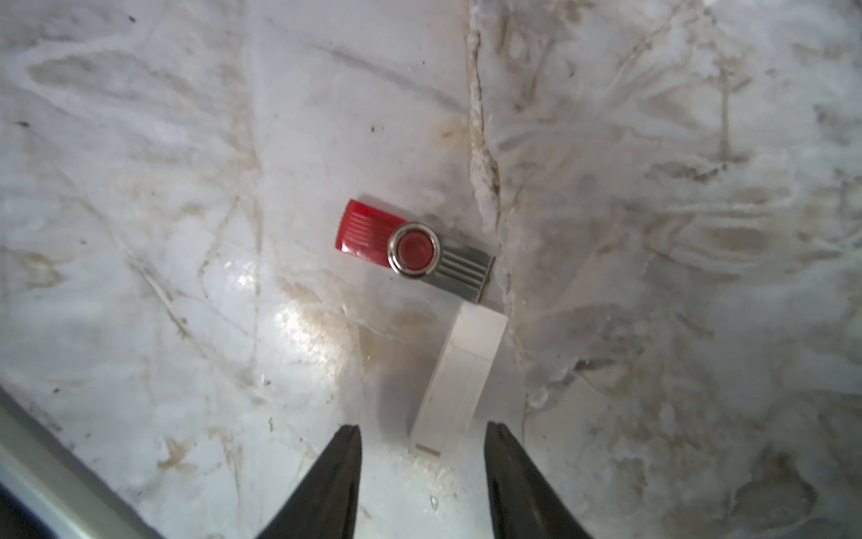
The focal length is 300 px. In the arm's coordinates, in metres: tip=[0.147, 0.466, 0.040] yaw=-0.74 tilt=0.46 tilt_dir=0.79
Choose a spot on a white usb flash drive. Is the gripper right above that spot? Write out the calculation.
White usb flash drive: at (459, 377)
Spot straight below the gripper: (426, 420)
Error right in the image ≈ 0.011 m
Error up in the image ≈ 0.014 m
Image right, in the arm's axes = (cos(yaw), sin(yaw)) = (cos(-0.74), sin(-0.74)) = (0.738, -0.674)
Image up, in the arm's axes = (-sin(yaw), cos(yaw)) = (0.674, 0.738)
Move = error right × image right + error up × image up = 0.011 × (0.738, -0.674) + 0.014 × (0.674, 0.738) = (0.018, 0.003) m
New position = tip + move = (0.147, 0.466) + (0.018, 0.003) = (0.165, 0.469) m
Distance to move = √(0.018² + 0.003²) = 0.018 m
Lined up (within 0.02 m)? 0.018 < 0.02, so yes
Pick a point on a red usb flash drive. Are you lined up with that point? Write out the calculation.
Red usb flash drive: at (413, 245)
Spot straight below the gripper: (426, 420)
Error right in the image ≈ -0.005 m
Error up in the image ≈ 0.058 m
Image right, in the arm's axes = (cos(yaw), sin(yaw)) = (cos(-0.74), sin(-0.74)) = (0.738, -0.674)
Image up, in the arm's axes = (-sin(yaw), cos(yaw)) = (0.674, 0.738)
Move = error right × image right + error up × image up = -0.005 × (0.738, -0.674) + 0.058 × (0.674, 0.738) = (0.035, 0.046) m
New position = tip + move = (0.147, 0.466) + (0.035, 0.046) = (0.182, 0.512) m
Distance to move = √(0.035² + 0.046²) = 0.058 m
Lined up (within 0.02 m)? 0.058 ≥ 0.02, so no
